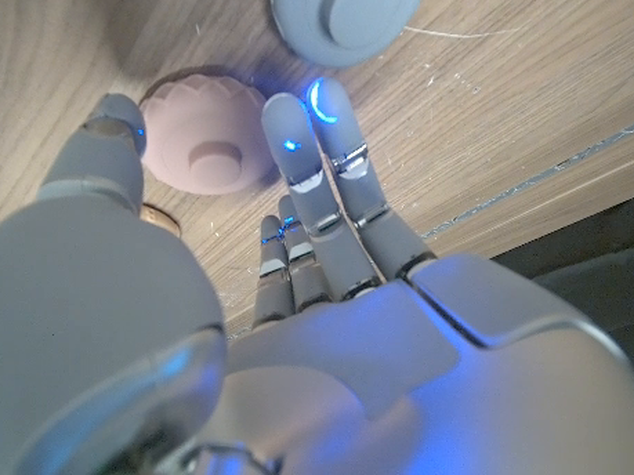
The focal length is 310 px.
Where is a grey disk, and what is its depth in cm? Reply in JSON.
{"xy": [346, 11], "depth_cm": 10.9}
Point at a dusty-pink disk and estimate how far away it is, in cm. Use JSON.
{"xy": [202, 134], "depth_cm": 14.9}
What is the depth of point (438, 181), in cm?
28.0
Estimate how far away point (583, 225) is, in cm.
49.2
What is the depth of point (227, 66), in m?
0.144
